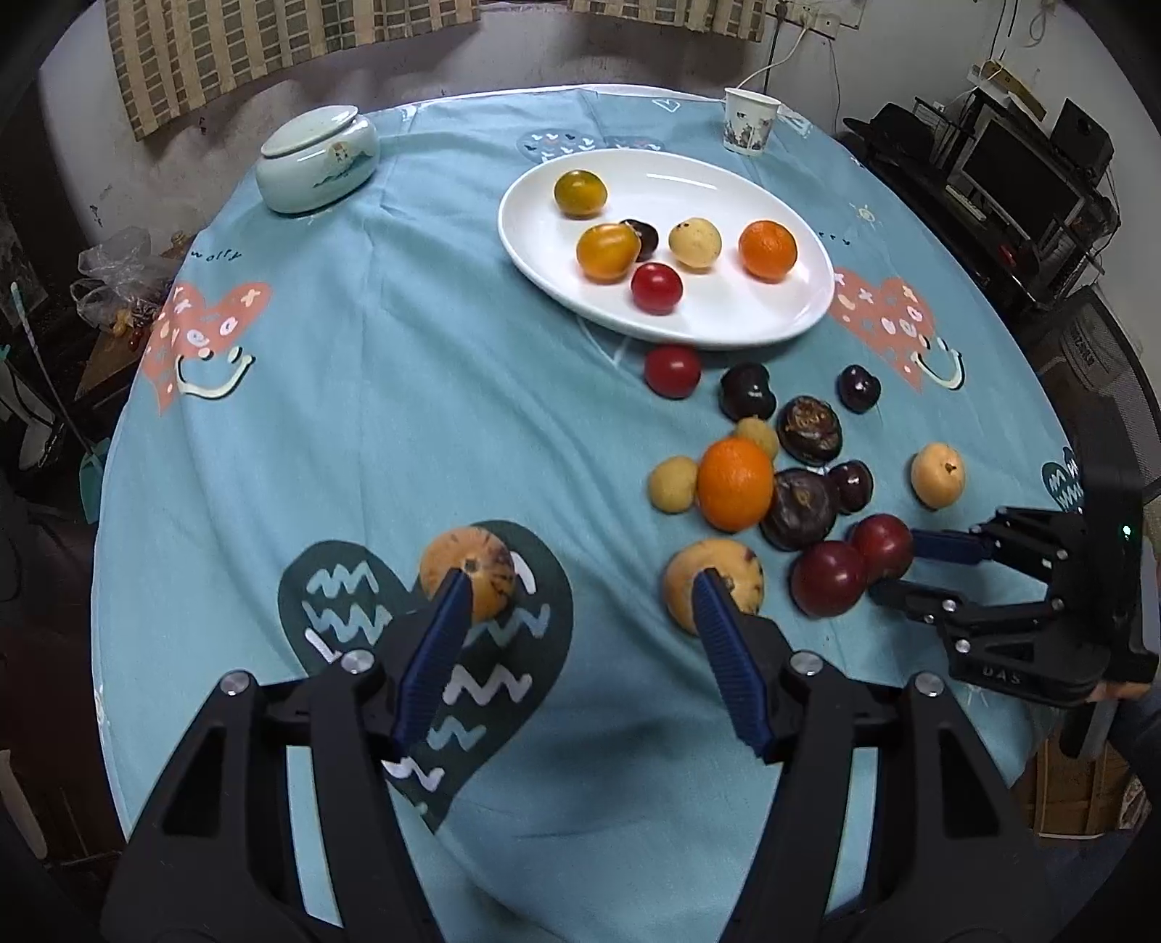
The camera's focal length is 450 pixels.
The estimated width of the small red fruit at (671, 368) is 3 cm.
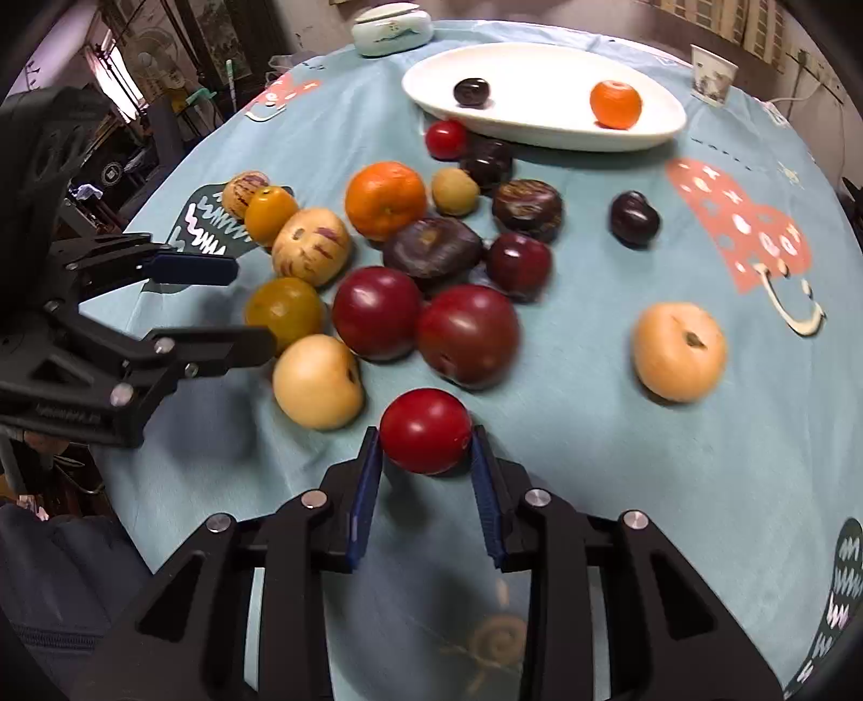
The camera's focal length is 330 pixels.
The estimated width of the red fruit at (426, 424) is 3 cm.
